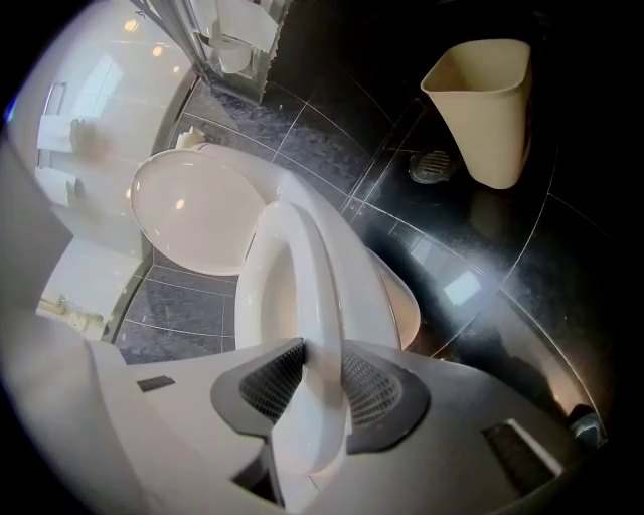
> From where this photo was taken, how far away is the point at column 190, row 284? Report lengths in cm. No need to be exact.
Its depth is about 61 cm.
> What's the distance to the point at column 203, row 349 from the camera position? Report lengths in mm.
440 mm from the camera.
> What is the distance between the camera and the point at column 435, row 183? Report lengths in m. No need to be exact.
It's roughly 0.41 m from the lens.
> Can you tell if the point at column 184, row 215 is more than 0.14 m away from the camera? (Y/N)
Y
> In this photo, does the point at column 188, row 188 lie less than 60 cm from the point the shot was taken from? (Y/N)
Y
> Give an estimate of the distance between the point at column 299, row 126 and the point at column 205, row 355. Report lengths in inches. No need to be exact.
About 37 in.
